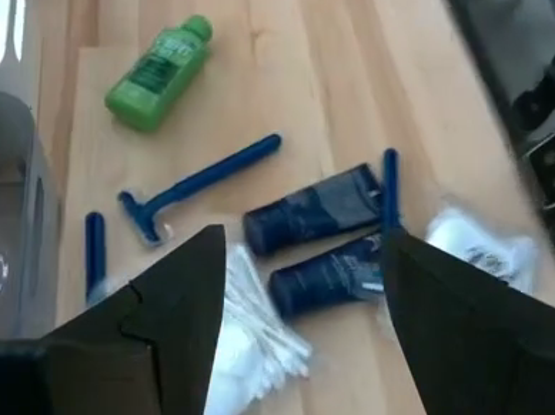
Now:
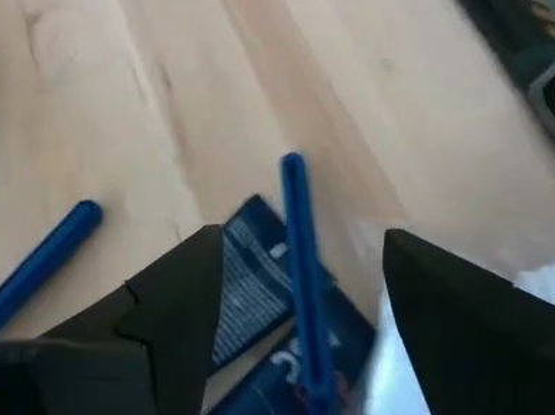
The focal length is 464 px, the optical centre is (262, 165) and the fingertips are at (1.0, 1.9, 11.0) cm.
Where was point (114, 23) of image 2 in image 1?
[302, 52]
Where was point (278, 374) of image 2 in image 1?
[367, 246]
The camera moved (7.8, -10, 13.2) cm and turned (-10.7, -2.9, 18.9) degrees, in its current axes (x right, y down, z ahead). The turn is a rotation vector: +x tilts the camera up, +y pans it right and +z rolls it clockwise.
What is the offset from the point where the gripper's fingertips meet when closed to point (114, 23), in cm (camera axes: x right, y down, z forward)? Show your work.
In image 1: (302, 52)
Lens distortion: small
Without the rotation = (302, 52) rotated by (10.7, 2.9, -18.9) degrees = (272, -56)
Shift in x = 272 - 114 = 158 px
Pixels from centre = 272 - 262 = 10 px
Depth = (focal length × move right - pixels from centre × move ahead) / shift = (464 × 7.8 - 10 × 13.2) / 158 = (3619.2 - 132) / 158 = 3487.2 / 158 = 22.1 cm
Right of the camera = (x - centre x) × depth / focal length = (114 - 262) × 22.1 / 464 = -7.0 cm
Down from the camera = (y - centre y) × depth / focal length = (23 - 165) × 22.1 / 464 = -6.8 cm
Offset = (right, down, depth) - fingertips = (-7.0, -6.8, 22.1) - (1.0, 1.9, 11.0) = (-8.0, -8.7, 11.1) cm
If I closed now, would that point be between the fingertips? no
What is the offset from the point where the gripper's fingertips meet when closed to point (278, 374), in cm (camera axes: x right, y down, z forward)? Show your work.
In image 1: (367, 246)
Lens distortion: small
Without the rotation = (367, 246) rotated by (10.7, 2.9, -18.9) degrees = (397, 118)
Shift in y = 118 - 374 = -256 px
Pixels from centre = 118 - 165 = -47 px
Depth = (focal length × move down - pixels from centre × move ahead) / shift = (464 × (-10) - (-47) × 13.2) / (-256) = (-4640 - (-620.4)) / (-256) = -4019.6 / (-256) = 15.7 cm
Right of the camera = (x - centre x) × depth / focal length = (278 - 262) × 15.7 / 464 = 0.5 cm
Down from the camera = (y - centre y) × depth / focal length = (374 - 165) × 15.7 / 464 = 7.1 cm
Offset = (right, down, depth) - fingertips = (0.5, 7.1, 15.7) - (1.0, 1.9, 11.0) = (-0.5, 5.2, 4.7) cm
If I closed now, would that point be between the fingertips? no
